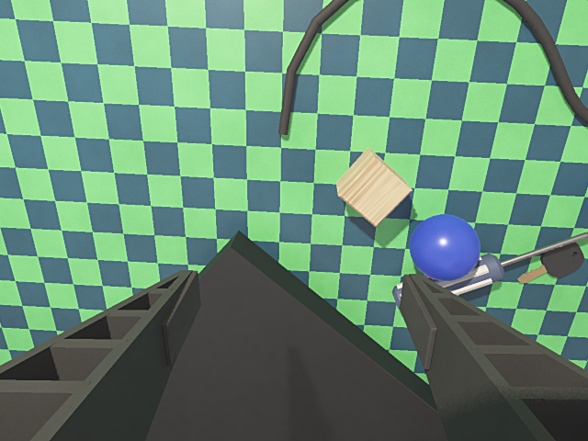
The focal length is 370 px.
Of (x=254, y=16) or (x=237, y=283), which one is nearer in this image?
(x=254, y=16)

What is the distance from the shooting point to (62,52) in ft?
0.749

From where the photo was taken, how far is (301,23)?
0.699 feet

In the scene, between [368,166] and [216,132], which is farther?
[216,132]

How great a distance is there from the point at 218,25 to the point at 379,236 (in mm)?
167

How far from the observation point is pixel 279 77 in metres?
0.225

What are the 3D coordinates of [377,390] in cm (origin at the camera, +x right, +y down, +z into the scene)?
(6.2, 12.7, 27.3)

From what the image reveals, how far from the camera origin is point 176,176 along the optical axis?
9.94 inches

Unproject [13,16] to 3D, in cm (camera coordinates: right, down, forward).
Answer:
(-16.3, -11.9, 22.3)

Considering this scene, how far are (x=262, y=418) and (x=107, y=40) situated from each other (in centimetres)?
28.2

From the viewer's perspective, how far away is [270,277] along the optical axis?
0.809 feet

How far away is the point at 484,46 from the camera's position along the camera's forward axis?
0.691 ft

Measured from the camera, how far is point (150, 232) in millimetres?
269

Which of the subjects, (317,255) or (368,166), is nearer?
(368,166)

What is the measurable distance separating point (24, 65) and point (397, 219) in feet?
0.833

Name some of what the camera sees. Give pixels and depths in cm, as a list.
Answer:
- key (557,263): 25.4 cm
- screwdriver (492,268): 24.1 cm
- box (284,366): 27.0 cm
- block (372,187): 21.4 cm
- ball (445,247): 21.5 cm

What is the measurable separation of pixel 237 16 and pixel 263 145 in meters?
0.075

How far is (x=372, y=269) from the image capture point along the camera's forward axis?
0.268m
